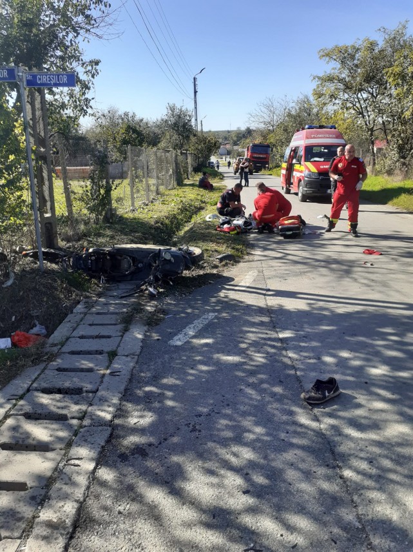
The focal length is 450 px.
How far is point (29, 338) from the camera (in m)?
4.941
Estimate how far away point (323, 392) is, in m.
3.592
